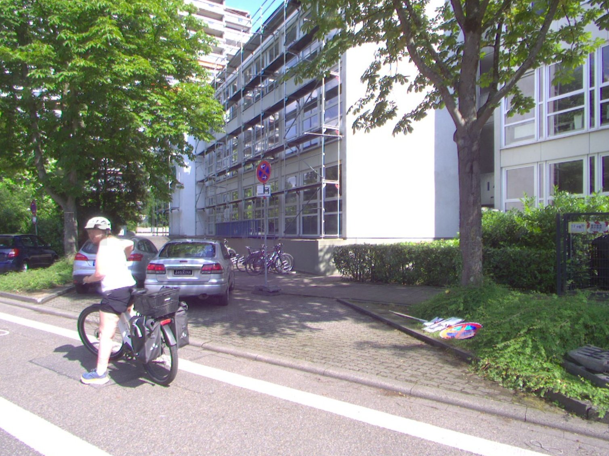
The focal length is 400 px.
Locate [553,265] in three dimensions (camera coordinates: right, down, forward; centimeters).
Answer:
(608, 89, 969)

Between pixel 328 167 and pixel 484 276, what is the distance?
1053cm

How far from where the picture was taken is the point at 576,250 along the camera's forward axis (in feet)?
34.9

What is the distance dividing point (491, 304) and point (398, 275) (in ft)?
18.8

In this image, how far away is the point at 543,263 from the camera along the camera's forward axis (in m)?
9.78

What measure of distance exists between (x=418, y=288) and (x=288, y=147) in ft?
32.9

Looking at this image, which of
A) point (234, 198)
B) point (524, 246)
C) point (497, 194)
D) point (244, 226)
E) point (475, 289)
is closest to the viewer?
point (475, 289)

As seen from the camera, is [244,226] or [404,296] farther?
[244,226]

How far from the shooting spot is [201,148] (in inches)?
1215

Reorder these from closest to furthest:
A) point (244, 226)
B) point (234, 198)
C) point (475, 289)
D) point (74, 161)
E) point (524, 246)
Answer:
point (475, 289) → point (524, 246) → point (74, 161) → point (244, 226) → point (234, 198)

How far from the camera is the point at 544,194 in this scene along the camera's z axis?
15635mm

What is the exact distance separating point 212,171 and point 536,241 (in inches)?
996

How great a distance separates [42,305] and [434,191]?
1487cm

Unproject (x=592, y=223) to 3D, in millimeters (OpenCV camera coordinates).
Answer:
(6600, -110, 9091)

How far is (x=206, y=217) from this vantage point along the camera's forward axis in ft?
102

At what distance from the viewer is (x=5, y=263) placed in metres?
13.3

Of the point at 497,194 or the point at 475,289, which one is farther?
the point at 497,194

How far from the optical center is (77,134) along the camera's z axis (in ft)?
44.1

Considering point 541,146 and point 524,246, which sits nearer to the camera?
point 524,246

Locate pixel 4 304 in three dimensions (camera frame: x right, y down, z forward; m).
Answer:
(-6.69, 1.64, 8.81)

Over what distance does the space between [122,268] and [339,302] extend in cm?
584

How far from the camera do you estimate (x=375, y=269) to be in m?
12.0

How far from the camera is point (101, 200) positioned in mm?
19209
